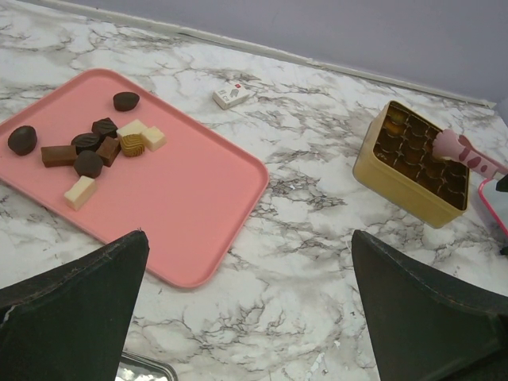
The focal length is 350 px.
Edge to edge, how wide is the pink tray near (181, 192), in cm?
30.8 cm.
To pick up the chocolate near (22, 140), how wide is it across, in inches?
1.3 in.
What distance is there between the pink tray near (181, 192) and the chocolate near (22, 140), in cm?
18.8 cm.
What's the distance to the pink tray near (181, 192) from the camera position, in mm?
445 mm.
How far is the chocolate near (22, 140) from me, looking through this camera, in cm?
39.1 cm.
